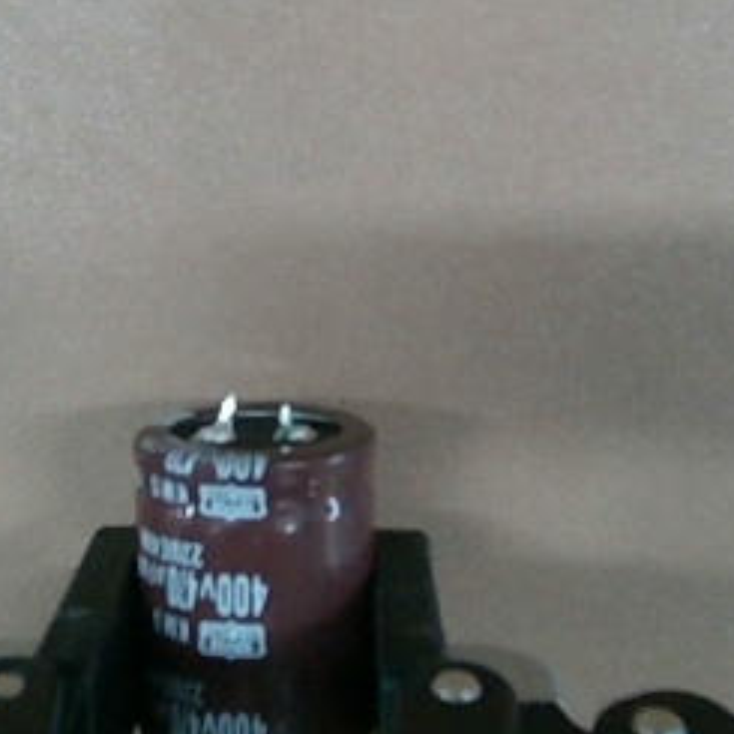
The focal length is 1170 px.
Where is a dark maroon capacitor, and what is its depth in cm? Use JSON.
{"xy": [256, 492], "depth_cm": 13.1}
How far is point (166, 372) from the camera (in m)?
0.172
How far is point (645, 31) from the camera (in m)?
0.171
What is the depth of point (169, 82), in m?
0.171
